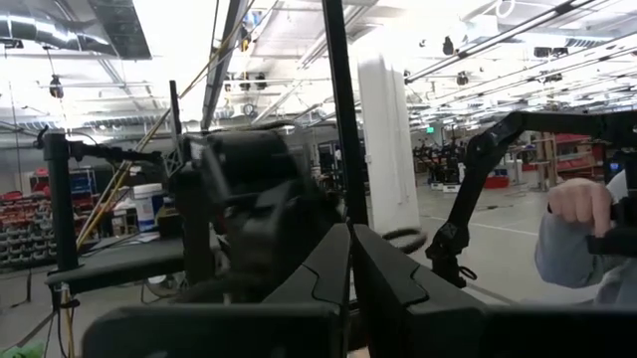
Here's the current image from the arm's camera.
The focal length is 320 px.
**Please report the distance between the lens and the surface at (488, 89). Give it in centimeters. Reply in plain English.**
The surface at (488, 89) has a depth from the camera of 504.2 cm.

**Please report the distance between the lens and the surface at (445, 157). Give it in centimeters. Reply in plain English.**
From where the picture was taken, the surface at (445, 157) is about 517.4 cm away.

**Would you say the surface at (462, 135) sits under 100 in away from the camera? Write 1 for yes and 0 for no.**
0

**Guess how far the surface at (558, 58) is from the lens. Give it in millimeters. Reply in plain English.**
The distance between the lens and the surface at (558, 58) is 4840 mm.

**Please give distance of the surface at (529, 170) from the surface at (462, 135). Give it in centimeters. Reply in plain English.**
The Euclidean distance from the surface at (529, 170) to the surface at (462, 135) measures 133.8 cm.

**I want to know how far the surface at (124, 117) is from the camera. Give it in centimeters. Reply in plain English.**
From the lens, the surface at (124, 117) is about 451.8 cm away.

